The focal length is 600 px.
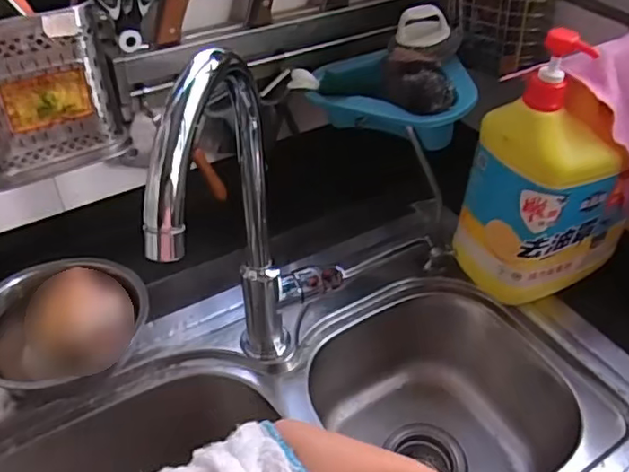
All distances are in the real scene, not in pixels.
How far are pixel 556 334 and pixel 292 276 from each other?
0.332m

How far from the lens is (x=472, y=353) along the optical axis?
31.24 inches

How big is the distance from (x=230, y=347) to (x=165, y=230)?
0.353m

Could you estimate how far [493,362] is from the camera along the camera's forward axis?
78.0 centimetres

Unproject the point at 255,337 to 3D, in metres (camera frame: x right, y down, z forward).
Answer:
(-0.066, 0.114, 0.678)

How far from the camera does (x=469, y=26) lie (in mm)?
782

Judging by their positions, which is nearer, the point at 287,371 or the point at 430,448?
the point at 287,371

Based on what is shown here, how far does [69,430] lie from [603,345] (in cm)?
61.2

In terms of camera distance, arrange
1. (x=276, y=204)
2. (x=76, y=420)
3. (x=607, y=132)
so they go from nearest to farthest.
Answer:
(x=607, y=132)
(x=76, y=420)
(x=276, y=204)

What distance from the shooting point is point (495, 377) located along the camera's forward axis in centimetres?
78.7

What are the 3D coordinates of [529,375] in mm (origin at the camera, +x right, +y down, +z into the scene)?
(274, 177, 753)

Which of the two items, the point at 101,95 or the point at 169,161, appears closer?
the point at 169,161

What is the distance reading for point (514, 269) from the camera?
2.198 ft

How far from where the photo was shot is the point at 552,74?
0.569 m

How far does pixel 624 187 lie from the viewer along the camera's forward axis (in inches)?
25.07

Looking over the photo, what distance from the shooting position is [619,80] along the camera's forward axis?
60.3cm

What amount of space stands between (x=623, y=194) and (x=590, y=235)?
0.060 metres

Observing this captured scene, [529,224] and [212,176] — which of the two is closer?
[529,224]

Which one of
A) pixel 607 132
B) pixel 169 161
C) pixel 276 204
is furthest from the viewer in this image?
pixel 276 204

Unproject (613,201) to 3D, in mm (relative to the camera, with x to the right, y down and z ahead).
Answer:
(333, -39, 657)

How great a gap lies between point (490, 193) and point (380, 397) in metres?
0.333

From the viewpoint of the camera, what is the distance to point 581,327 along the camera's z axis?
0.731 meters

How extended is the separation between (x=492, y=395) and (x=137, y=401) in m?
0.452
